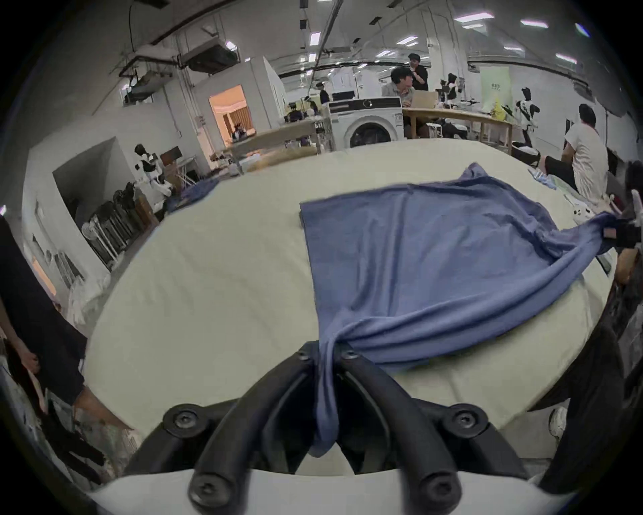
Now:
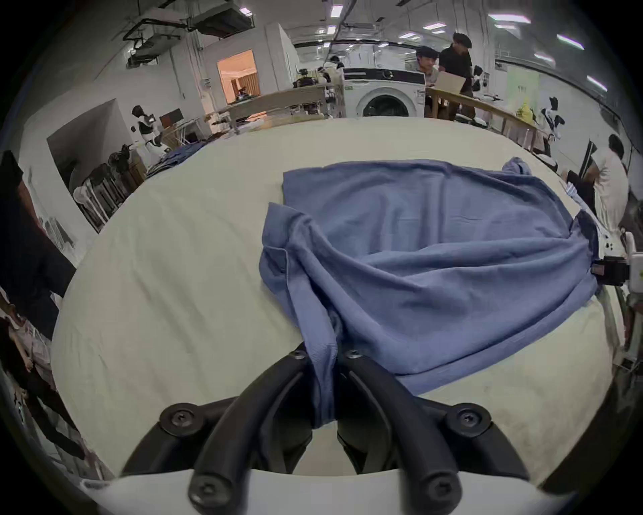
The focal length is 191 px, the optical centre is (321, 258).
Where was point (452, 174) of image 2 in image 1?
[414, 190]
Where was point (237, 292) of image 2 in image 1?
[286, 278]
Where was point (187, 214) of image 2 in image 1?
[231, 239]
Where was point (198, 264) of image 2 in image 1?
[253, 267]
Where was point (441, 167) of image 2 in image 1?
[405, 187]
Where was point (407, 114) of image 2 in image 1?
[389, 137]
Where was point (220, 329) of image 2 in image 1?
[278, 297]
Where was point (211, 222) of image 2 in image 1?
[254, 242]
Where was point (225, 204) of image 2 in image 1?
[260, 230]
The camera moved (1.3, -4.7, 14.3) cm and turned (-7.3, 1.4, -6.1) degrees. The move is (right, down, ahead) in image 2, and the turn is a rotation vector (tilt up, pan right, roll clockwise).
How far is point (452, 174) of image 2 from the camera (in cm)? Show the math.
Match in image 1: (414, 190)
Lens distortion: too large to triangulate
Depth ≈ 23.8 cm
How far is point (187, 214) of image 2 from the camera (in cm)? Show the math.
Match in image 1: (231, 239)
Lens distortion: too large to triangulate
Depth ≈ 28.3 cm
